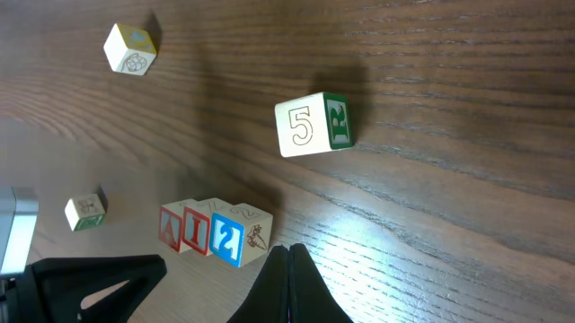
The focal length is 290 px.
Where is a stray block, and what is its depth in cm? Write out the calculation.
Position in the image: (84, 210)
Edges: (79, 196), (90, 228)
Size in the image = sqrt((90 - 79)^2 + (228 - 196)^2) = 34 px
Real size ≈ 4.0 cm
Distance = focal length * real size / size in the image = 290 * 4.0 / 34 = 34.1 cm
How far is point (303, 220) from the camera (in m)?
0.19
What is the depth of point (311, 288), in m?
0.07
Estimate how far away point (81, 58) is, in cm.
35.7
